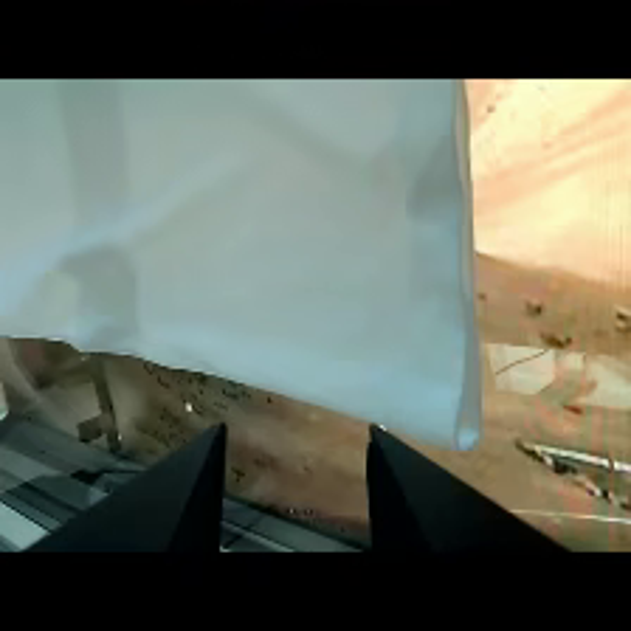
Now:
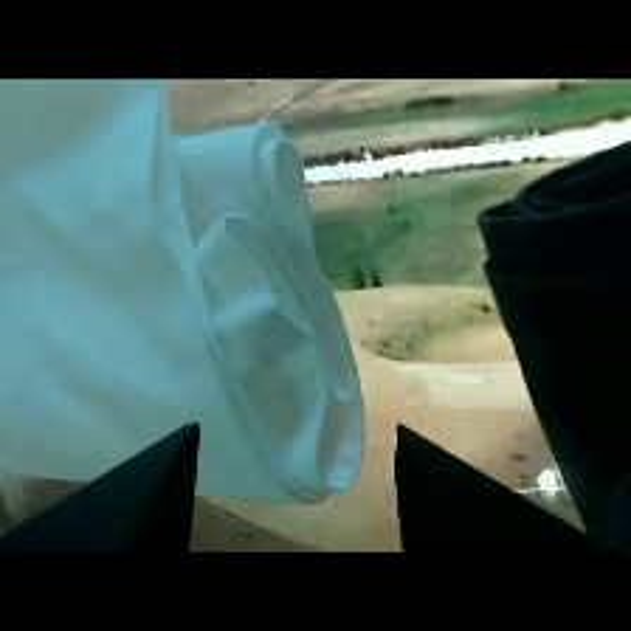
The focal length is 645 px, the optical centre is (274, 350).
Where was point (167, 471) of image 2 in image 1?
on the gripper
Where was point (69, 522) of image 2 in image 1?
on the gripper
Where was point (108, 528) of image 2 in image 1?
on the gripper
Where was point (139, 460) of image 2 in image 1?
on the gripper
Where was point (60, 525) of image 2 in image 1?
on the gripper
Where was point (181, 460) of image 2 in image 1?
on the gripper
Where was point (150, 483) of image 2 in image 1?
on the gripper
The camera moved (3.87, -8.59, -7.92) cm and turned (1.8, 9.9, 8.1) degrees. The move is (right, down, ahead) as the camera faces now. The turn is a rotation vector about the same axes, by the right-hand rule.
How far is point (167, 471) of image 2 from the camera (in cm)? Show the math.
Match in image 1: it moves with the camera, so can't triangulate
Depth ≈ 12.8 cm
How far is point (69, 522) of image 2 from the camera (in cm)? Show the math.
Match in image 1: it moves with the camera, so can't triangulate
Depth ≈ 10.4 cm
